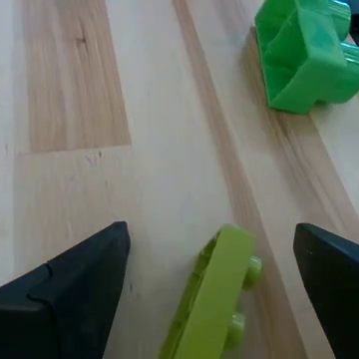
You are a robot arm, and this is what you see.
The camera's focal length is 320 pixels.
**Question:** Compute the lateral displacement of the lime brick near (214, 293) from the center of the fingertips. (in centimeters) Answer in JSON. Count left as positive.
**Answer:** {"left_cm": 0.2}

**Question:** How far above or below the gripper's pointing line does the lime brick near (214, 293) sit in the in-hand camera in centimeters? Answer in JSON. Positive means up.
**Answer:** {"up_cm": -0.3}

